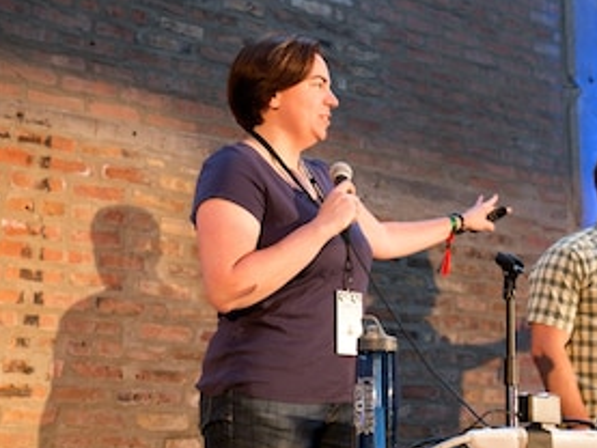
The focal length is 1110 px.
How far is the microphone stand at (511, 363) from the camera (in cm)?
230.5
